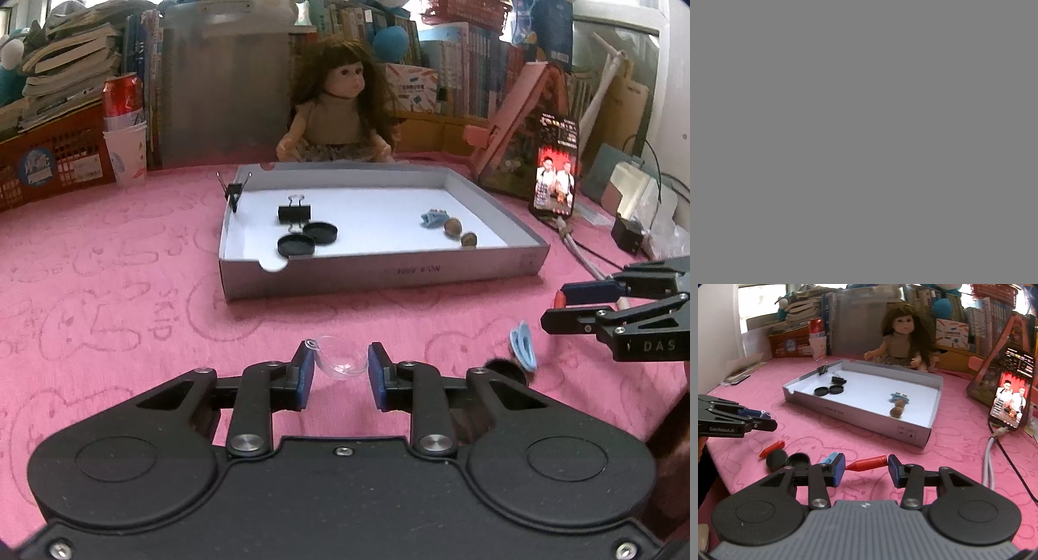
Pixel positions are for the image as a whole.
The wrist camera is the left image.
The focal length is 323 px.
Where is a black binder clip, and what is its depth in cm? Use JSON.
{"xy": [294, 212], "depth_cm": 32.4}
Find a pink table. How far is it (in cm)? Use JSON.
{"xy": [108, 302], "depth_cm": 21.1}
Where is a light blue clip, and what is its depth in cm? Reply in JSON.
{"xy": [524, 345], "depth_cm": 20.0}
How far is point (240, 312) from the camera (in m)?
0.22
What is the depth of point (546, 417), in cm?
6.1
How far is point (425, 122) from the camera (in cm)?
59.3
